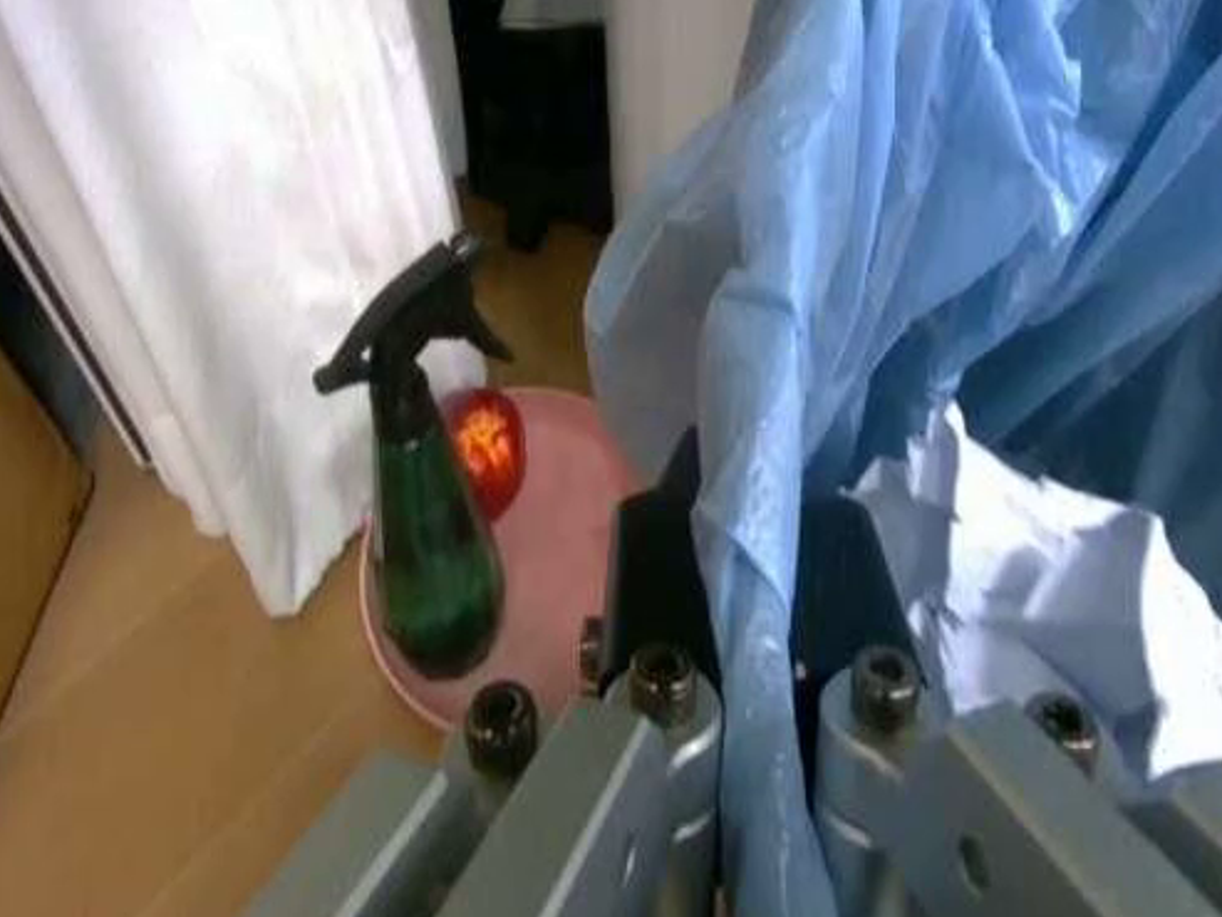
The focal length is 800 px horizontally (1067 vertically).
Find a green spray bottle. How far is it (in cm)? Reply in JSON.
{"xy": [430, 526], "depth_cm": 45.1}
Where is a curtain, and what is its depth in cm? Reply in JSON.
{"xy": [197, 174], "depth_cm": 38.5}
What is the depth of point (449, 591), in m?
0.479
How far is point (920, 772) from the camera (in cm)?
8.2
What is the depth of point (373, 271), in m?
0.479
